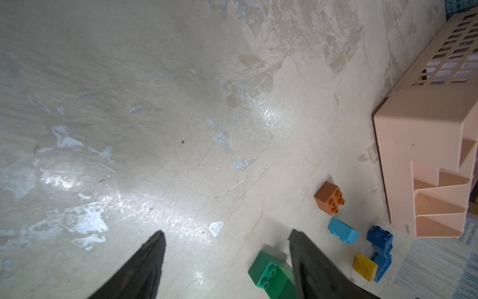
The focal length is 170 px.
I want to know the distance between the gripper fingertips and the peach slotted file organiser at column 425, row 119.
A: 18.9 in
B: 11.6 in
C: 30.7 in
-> B: 11.6 in
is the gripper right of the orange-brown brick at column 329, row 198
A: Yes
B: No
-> B: No
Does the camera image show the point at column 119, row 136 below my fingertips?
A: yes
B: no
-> B: no
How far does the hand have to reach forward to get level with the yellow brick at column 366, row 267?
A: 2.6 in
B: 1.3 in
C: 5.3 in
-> C: 5.3 in
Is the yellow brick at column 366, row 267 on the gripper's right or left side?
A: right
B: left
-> A: right
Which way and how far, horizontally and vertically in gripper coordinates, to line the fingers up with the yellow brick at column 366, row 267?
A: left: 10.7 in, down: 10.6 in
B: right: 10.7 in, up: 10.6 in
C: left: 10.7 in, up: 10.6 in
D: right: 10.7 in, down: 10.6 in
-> D: right: 10.7 in, down: 10.6 in
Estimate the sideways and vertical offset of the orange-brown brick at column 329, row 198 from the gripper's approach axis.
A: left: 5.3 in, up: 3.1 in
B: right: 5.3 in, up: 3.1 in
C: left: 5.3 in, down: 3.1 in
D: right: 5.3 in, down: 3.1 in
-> D: right: 5.3 in, down: 3.1 in
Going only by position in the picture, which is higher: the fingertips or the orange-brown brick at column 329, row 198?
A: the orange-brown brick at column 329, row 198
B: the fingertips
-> A: the orange-brown brick at column 329, row 198
